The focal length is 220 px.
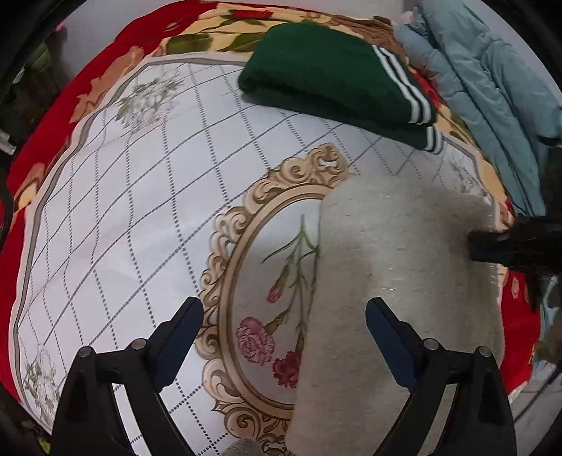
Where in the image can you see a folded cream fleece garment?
(394,280)

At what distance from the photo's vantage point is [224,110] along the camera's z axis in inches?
10.94

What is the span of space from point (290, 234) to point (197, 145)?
165 millimetres

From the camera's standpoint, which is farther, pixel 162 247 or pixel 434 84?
pixel 434 84

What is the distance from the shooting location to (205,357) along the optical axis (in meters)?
0.172

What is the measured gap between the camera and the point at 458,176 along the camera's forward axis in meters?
0.332

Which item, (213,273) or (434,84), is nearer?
(213,273)

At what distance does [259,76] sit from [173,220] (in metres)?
0.224

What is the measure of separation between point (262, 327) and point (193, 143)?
0.768 feet

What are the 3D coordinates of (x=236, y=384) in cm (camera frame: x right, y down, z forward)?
(-4.3, 15.0, 16.6)

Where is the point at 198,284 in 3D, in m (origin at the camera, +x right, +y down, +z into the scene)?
(-0.080, 0.055, 0.194)

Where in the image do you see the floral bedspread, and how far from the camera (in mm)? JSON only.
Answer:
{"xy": [140, 209], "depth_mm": 211}

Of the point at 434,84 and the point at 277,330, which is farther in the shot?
the point at 434,84

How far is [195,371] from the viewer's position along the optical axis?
0.164 metres

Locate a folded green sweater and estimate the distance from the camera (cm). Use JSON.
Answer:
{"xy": [335, 78], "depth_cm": 25.2}

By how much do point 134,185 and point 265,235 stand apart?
17.6cm

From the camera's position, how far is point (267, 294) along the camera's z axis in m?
0.203

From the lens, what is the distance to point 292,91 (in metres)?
0.265

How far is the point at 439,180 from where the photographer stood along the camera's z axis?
1.009 ft

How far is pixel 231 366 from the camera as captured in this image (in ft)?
0.566
